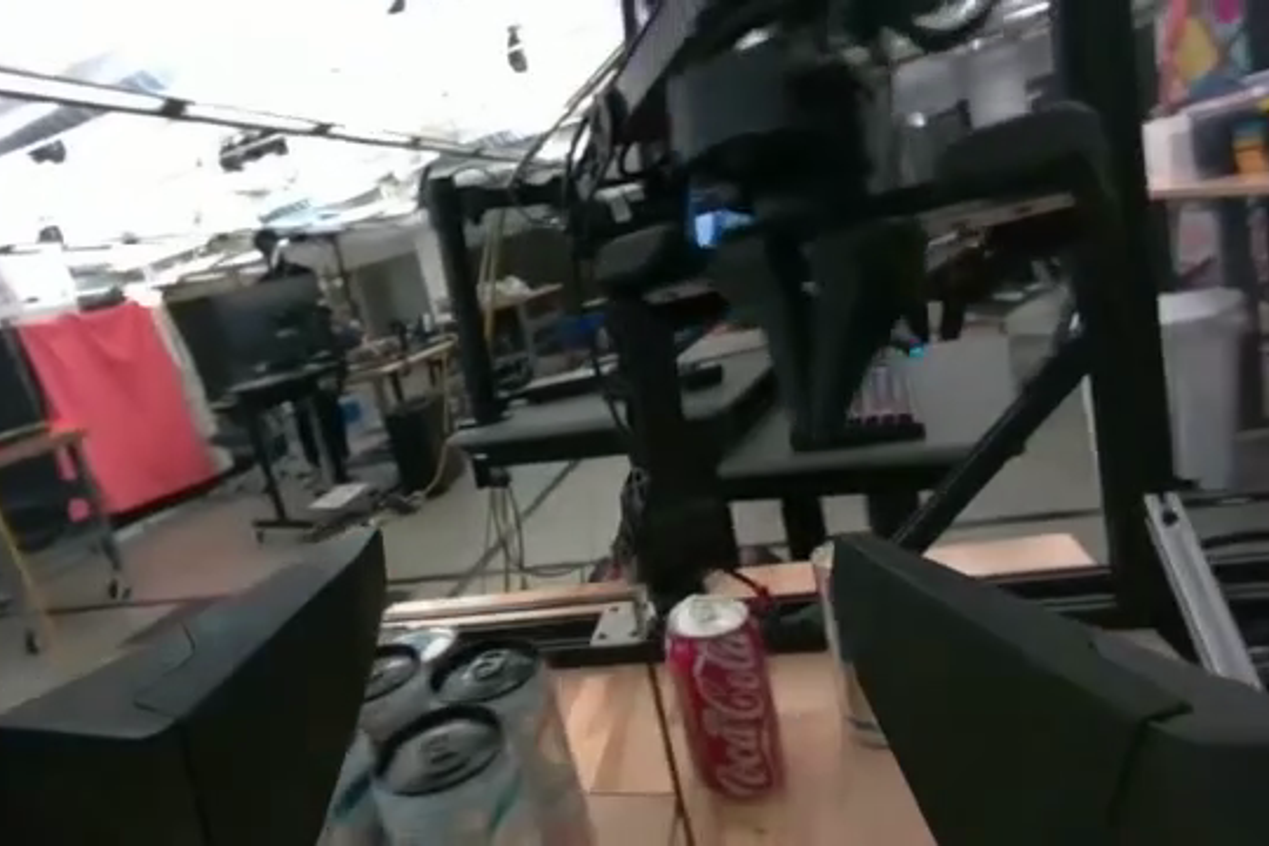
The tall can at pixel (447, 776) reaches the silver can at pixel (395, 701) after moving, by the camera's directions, 33 mm to the left, 1 mm up and 74 mm forward.
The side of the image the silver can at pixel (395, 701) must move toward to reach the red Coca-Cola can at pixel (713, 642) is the right.
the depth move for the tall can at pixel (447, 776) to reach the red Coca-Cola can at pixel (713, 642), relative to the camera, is farther
